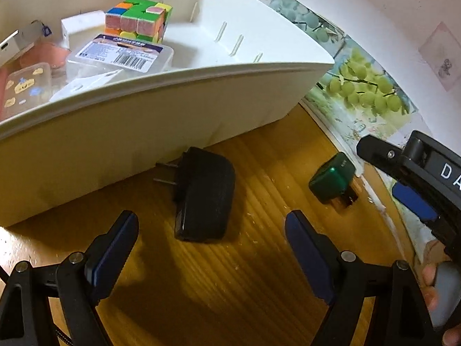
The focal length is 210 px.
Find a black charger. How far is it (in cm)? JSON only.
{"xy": [204, 176], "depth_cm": 12.9}
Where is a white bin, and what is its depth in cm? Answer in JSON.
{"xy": [59, 151], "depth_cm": 7.1}
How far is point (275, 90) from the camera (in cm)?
13.9
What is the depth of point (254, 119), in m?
0.171
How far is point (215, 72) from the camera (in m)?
0.086
